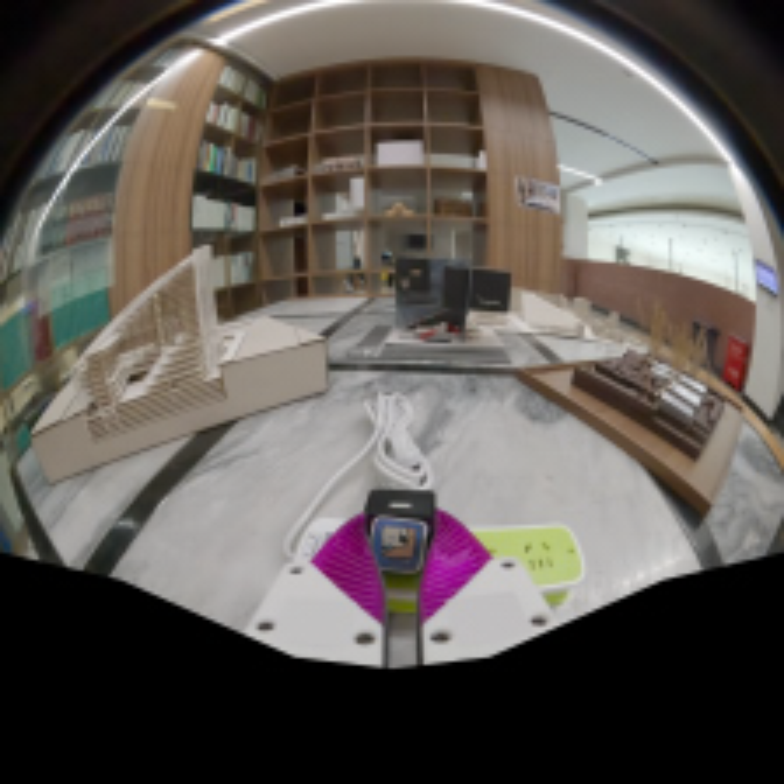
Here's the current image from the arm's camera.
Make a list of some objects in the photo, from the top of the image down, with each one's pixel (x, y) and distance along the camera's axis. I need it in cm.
1. white box: [407, 152]; 226.2 cm
2. black box: [425, 288]; 80.9 cm
3. black box: [488, 292]; 65.2 cm
4. white cable: [400, 463]; 26.7 cm
5. green power strip: [551, 554]; 16.9 cm

